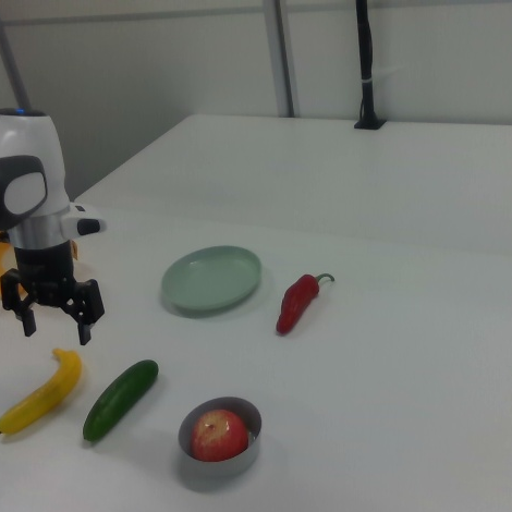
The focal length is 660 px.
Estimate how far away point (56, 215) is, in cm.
88.8
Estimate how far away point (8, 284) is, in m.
0.970
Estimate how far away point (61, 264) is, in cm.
92.6
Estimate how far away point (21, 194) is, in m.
0.797
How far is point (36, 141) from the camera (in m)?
0.833
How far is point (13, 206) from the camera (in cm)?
79.0
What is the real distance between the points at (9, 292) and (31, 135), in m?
0.267
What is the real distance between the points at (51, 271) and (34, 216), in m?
0.088
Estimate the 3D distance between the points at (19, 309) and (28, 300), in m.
0.034
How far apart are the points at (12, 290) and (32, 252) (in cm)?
10.3
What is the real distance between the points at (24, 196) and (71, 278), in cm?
18.1
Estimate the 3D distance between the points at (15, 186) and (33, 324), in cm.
30.1
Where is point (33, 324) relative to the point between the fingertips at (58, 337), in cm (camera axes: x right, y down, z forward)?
-4.1, -1.9, 0.8
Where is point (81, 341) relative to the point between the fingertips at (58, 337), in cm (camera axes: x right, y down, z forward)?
4.2, 0.4, -2.3
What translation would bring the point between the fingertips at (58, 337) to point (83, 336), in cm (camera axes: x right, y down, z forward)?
4.6, -0.5, -2.6
